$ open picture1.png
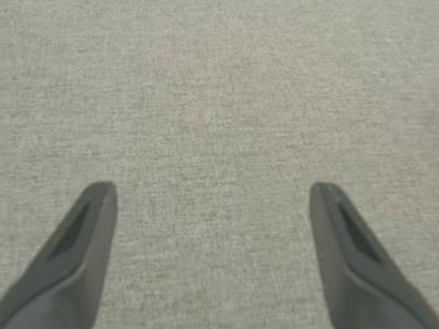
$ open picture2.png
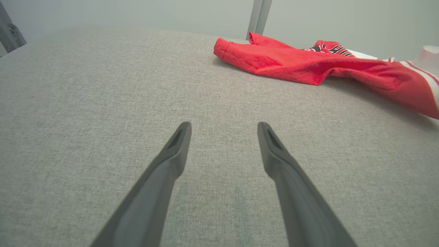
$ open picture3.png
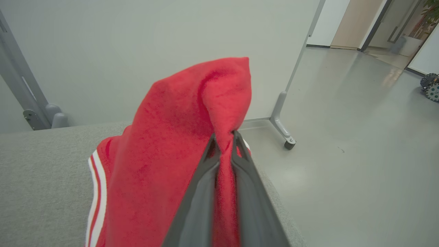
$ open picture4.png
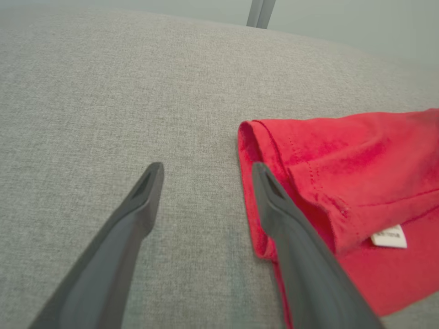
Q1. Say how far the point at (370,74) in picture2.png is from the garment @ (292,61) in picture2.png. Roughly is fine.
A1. 12 cm

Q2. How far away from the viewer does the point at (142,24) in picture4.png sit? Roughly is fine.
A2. 29 cm

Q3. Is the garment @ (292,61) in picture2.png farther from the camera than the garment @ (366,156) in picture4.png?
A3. Yes

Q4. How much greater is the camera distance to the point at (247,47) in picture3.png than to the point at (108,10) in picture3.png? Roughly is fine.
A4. 20 cm

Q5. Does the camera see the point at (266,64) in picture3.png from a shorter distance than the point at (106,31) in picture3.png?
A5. No

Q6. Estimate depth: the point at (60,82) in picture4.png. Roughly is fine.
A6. 18 cm

